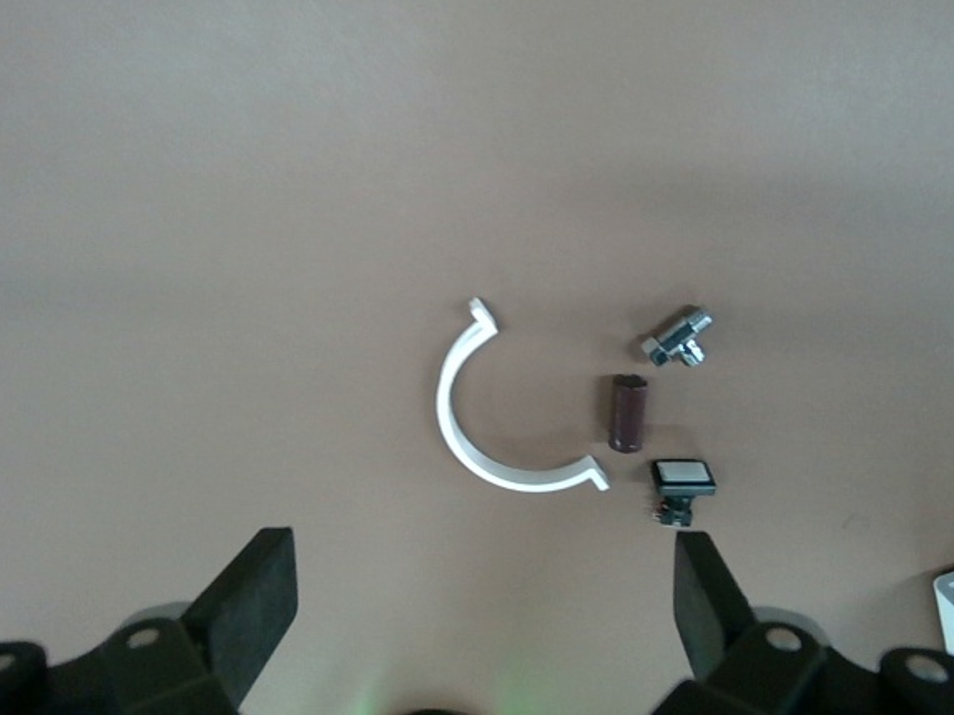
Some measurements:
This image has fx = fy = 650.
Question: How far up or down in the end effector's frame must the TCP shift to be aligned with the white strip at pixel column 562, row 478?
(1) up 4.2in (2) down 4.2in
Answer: 2

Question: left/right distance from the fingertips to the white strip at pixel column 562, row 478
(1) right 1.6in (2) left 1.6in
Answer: 1

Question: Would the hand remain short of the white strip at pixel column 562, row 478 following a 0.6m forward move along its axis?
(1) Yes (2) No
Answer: 2

